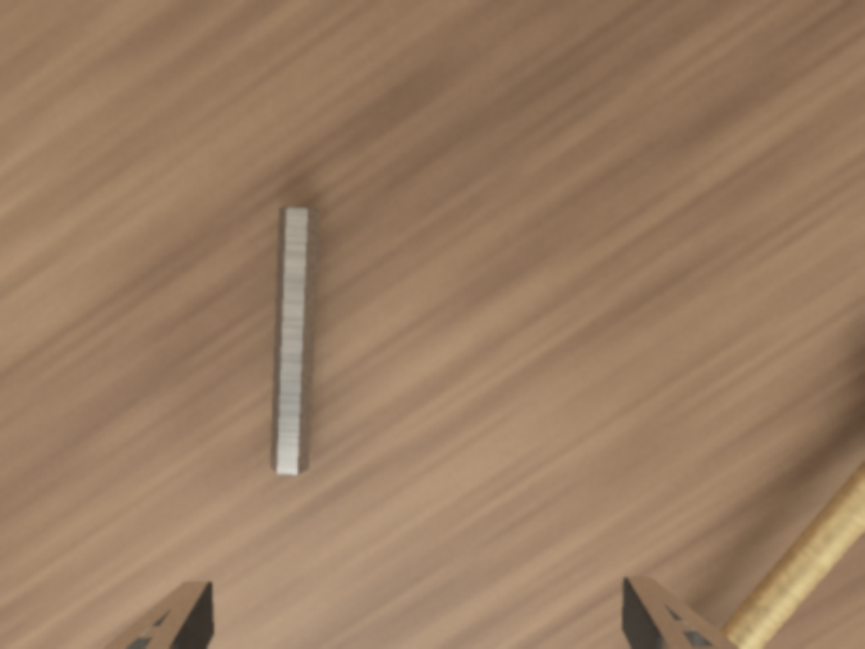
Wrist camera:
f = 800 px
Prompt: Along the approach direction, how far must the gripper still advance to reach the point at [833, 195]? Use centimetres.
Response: Still 2.2 cm.

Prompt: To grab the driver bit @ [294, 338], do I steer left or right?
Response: Left, I think.

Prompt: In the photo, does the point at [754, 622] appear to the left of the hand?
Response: No.

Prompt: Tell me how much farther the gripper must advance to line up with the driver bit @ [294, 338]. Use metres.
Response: 0.015 m.

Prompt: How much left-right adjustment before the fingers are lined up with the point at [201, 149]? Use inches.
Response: Should be 1.4 in left.

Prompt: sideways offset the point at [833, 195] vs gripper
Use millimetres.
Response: 72 mm right.

